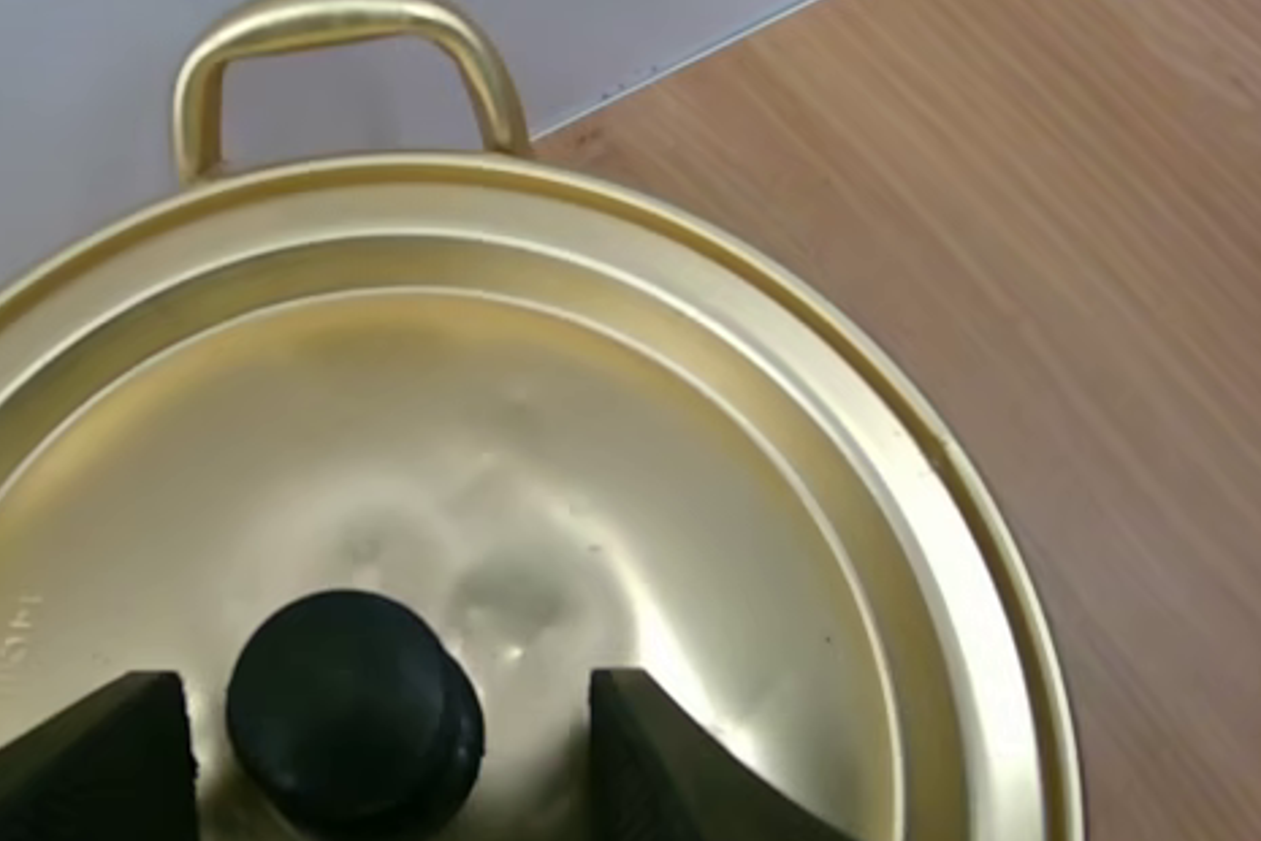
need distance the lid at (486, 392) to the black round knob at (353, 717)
Roughly 0.053 metres.
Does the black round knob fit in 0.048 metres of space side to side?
Yes.
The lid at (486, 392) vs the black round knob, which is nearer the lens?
The black round knob.
